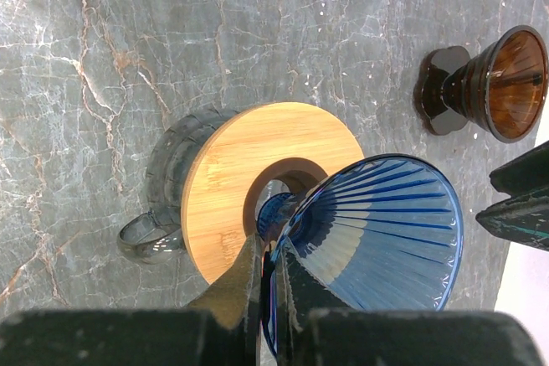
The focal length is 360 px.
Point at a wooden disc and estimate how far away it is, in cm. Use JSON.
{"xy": [284, 141], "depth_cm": 19.4}
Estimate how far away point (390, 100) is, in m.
0.370
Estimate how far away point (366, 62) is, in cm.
34.6
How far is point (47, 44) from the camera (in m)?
0.222
